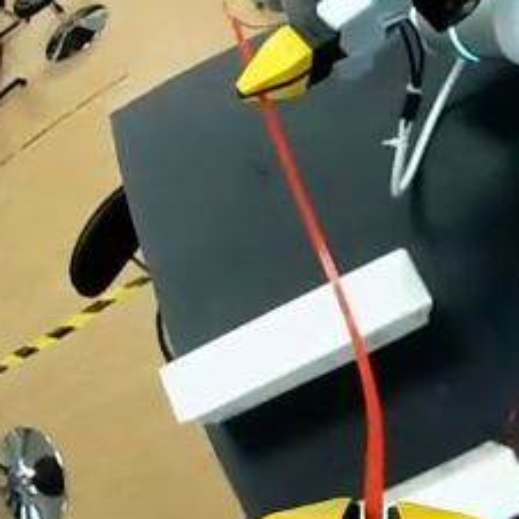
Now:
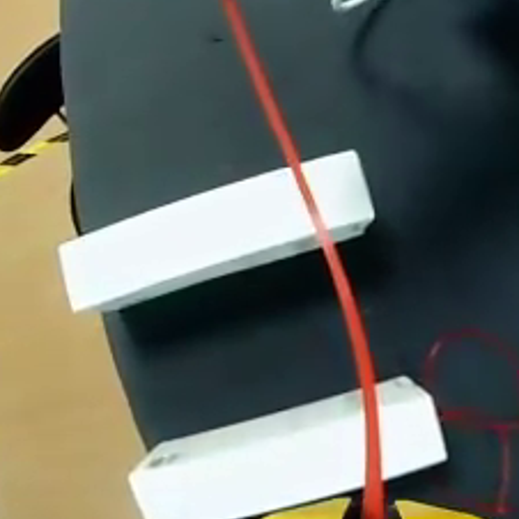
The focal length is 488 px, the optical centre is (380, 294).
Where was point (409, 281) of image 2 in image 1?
[479, 355]
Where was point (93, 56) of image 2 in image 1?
[157, 199]
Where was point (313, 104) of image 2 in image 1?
[360, 214]
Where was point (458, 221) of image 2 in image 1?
[512, 292]
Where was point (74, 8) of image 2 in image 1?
[131, 158]
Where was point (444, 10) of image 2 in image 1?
[458, 104]
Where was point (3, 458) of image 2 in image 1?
out of view
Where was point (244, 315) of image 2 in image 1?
[335, 411]
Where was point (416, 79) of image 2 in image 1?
[448, 173]
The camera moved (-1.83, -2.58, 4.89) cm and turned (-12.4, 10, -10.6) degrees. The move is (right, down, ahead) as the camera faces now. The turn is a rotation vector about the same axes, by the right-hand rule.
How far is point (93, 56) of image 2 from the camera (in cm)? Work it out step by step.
Match in image 1: (157, 199)
Lens distortion: too large to triangulate
Estimated depth ≈ 46.7 cm
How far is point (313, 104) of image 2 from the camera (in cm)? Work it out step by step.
Match in image 1: (360, 214)
Lens distortion: too large to triangulate
Estimated depth ≈ 50.5 cm
